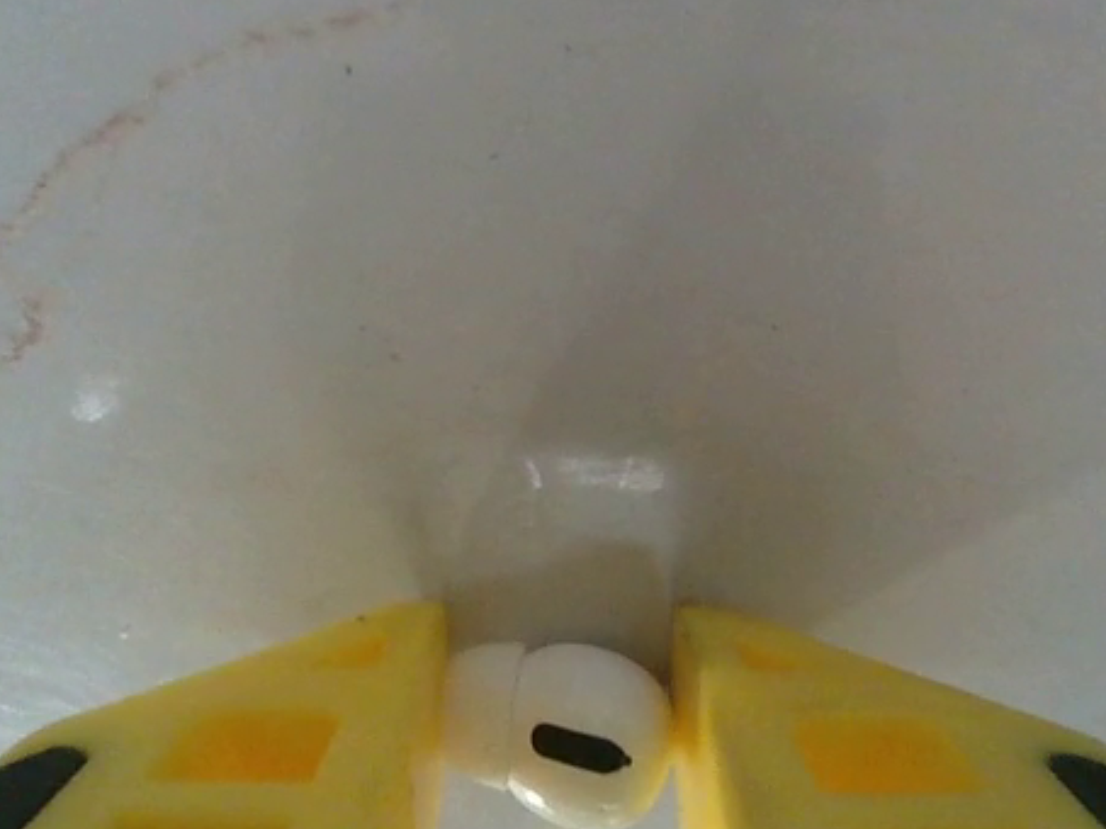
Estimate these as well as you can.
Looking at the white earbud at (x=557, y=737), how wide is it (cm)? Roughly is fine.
2 centimetres
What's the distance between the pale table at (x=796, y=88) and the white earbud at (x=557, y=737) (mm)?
57 millimetres
